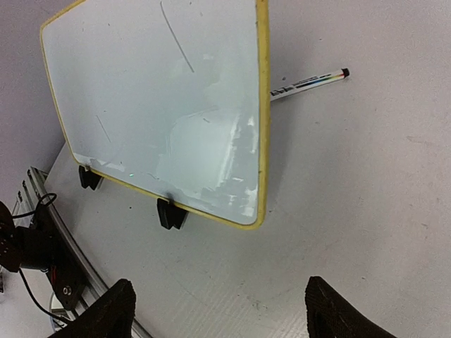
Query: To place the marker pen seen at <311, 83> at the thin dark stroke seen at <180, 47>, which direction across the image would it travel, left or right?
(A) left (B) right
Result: A
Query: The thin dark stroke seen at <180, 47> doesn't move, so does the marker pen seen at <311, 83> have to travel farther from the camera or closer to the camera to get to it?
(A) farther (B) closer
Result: B
